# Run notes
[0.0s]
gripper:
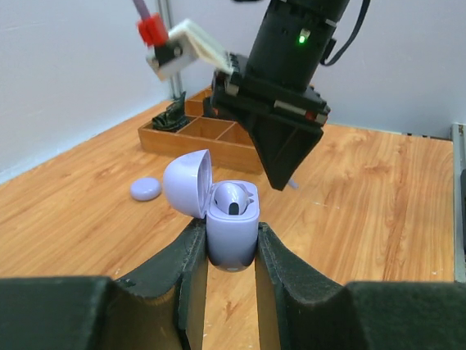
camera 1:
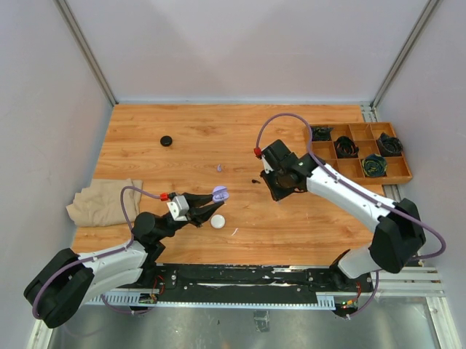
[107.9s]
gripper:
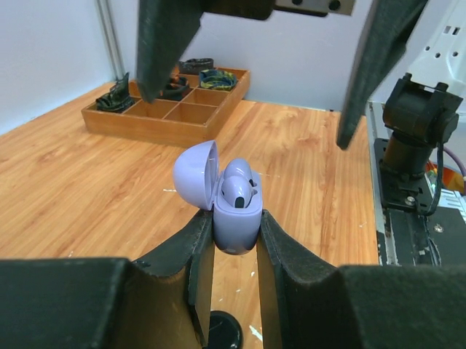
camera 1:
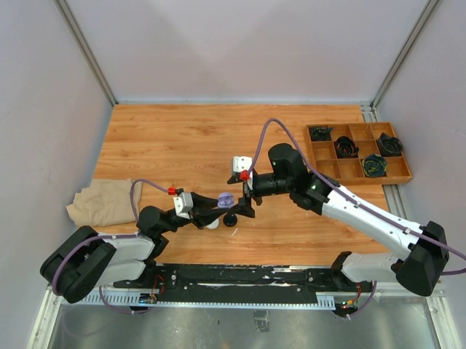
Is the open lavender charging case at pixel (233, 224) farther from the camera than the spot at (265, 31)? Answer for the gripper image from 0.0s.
no
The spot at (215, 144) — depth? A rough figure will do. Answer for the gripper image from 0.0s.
Close to 56 centimetres.
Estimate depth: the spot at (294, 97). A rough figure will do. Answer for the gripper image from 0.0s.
Looks like 26 centimetres.
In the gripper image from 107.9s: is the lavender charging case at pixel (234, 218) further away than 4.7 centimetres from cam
yes
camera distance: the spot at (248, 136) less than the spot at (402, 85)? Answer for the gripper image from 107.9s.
no
